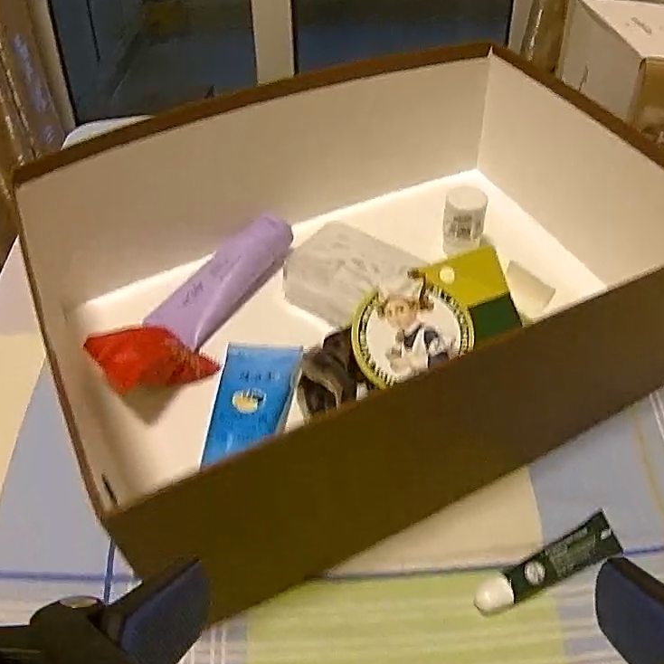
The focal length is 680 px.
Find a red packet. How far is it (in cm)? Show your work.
Pixel: (148, 359)
Opposite edges: (146, 325), (155, 390)
Size in pixels = √((155 - 146)² + (390 - 325)²) = 66 px
Real size ≈ 3.5 cm
Distance = focal length × real size / size in pixels = 680 × 3.5 / 66 = 36.1 cm
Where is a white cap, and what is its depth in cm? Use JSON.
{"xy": [495, 596], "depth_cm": 29.3}
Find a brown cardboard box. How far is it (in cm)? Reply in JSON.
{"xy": [463, 421], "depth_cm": 27.0}
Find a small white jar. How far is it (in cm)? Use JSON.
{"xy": [463, 219], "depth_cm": 40.9}
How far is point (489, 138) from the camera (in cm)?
47.3
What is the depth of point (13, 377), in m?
0.364
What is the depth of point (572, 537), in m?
0.314
